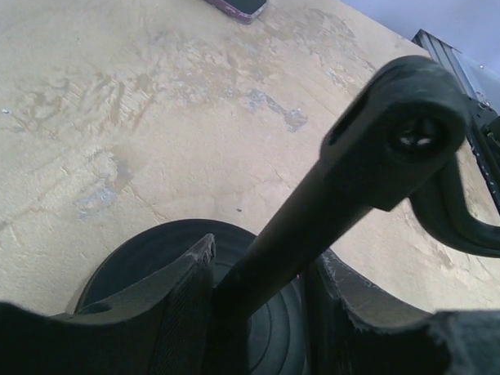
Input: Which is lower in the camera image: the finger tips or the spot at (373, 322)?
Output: The spot at (373, 322).
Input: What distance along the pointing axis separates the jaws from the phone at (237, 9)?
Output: 29.7 centimeters.
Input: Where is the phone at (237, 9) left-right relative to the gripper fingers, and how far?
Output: Left by 3.9 centimeters.
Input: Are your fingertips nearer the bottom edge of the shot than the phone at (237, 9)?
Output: Yes.
